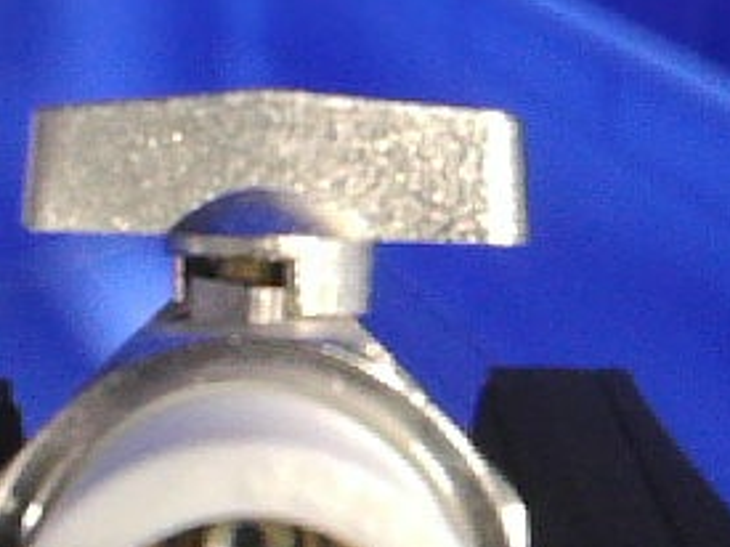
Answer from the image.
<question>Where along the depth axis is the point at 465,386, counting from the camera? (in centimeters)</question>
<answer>49.4 centimeters from the camera.</answer>
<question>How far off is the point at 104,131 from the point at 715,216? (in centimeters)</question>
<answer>Roughly 28.9 centimeters in a straight line.</answer>
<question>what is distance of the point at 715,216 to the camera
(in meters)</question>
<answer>0.391 meters, roughly.</answer>
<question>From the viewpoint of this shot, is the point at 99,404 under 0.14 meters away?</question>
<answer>yes</answer>
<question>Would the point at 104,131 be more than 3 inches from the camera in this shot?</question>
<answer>yes</answer>
